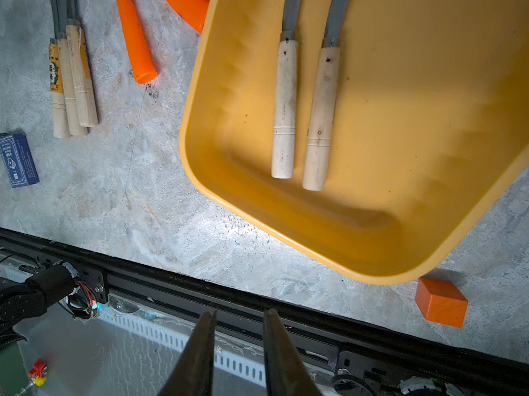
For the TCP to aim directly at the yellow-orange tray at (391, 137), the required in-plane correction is 15 centimetres to the right and 4 centimetres up.
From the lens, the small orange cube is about 22 centimetres away.
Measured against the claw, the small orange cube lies right.
